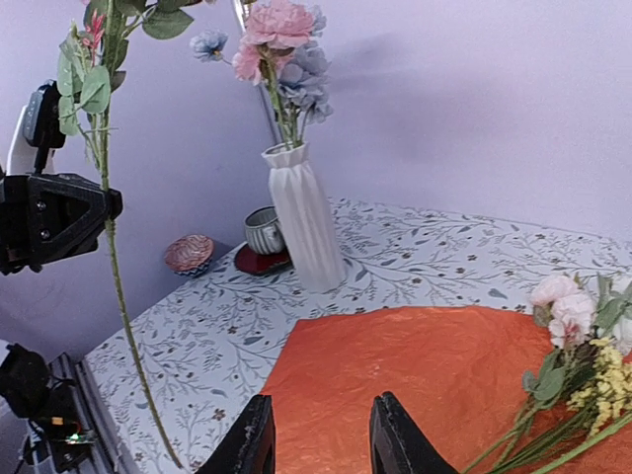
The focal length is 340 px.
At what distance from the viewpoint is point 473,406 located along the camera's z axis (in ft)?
0.978

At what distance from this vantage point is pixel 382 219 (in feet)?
2.355

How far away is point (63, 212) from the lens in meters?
0.202

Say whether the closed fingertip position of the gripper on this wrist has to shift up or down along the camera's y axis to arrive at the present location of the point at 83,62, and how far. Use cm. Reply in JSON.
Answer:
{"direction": "up", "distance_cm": 17.0}

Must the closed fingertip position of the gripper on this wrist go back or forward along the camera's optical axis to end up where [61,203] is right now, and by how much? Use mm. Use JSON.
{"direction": "forward", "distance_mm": 107}

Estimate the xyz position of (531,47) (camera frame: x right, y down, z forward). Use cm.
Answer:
(33.8, -29.6, 39.8)

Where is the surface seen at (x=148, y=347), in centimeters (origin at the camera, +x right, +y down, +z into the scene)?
(-30.0, 19.9, 52.5)

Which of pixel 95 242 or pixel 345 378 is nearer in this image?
pixel 95 242

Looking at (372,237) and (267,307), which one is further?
(372,237)

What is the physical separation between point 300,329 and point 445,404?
242mm

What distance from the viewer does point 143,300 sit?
0.683m

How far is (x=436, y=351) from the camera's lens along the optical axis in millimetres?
360

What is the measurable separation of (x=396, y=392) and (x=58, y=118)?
1.367 feet

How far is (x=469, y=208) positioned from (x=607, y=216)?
0.283 metres

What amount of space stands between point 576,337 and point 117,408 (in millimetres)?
621

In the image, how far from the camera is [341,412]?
336 millimetres

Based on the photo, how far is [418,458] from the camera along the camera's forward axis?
58 mm

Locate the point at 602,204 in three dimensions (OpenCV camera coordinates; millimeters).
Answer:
(492, -53, 433)

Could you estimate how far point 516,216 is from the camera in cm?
56.9

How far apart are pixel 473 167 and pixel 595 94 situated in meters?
0.274

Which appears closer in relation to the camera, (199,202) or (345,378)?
(345,378)

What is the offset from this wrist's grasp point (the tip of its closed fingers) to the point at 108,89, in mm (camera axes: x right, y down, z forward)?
(-133, -145, 77)

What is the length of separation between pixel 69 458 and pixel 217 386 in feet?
0.852

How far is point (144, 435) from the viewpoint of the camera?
35.6cm

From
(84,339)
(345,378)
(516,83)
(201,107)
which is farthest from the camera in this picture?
(201,107)

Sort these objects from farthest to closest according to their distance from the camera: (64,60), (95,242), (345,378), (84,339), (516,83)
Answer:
(84,339) > (516,83) > (345,378) > (95,242) > (64,60)

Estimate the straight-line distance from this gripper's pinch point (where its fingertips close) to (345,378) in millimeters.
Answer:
309
